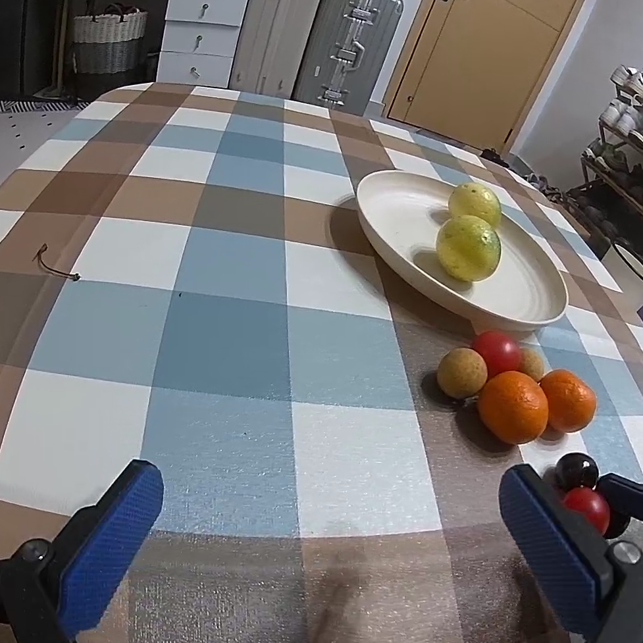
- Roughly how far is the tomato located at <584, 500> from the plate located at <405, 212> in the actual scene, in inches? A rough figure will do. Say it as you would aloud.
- Eleven inches
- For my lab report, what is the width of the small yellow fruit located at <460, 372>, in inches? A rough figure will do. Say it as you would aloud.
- One inch
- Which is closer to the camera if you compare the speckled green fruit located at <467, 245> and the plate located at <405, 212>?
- The speckled green fruit
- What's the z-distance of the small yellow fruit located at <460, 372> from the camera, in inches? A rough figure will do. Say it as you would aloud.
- Eight inches
